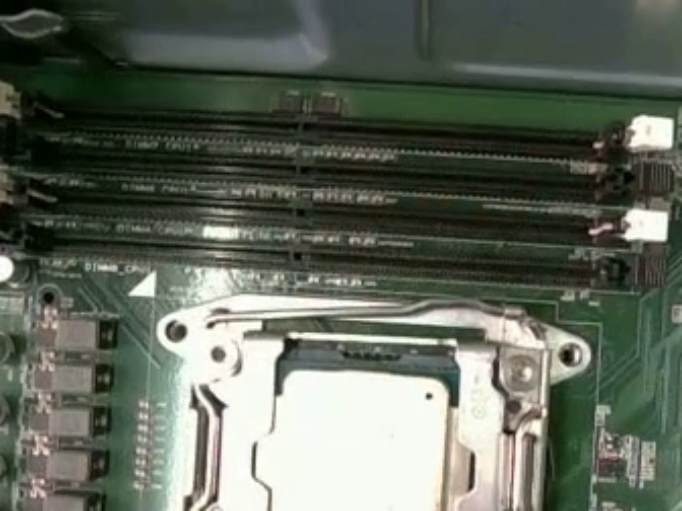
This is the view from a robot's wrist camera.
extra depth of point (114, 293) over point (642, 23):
4.3 centimeters
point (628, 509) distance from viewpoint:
17.9 centimeters
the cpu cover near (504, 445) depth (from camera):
17.7 centimeters
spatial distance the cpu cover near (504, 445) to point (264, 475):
5.5 centimeters
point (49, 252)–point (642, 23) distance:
14.3 centimeters
